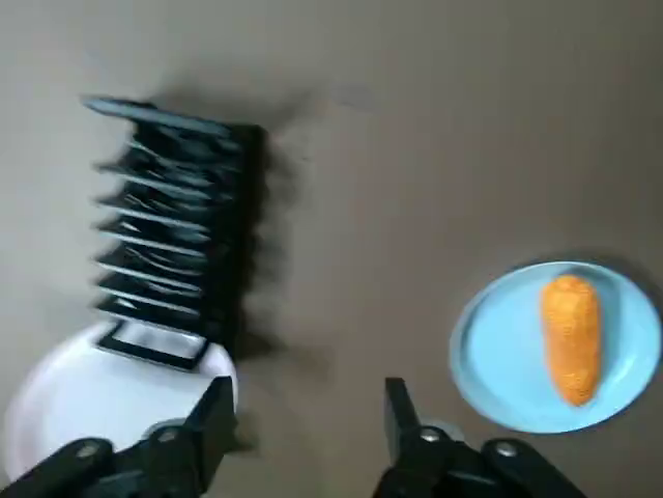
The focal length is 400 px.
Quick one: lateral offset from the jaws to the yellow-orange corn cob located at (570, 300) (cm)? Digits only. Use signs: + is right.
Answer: +21.4
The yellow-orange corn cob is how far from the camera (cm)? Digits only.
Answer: 34.6
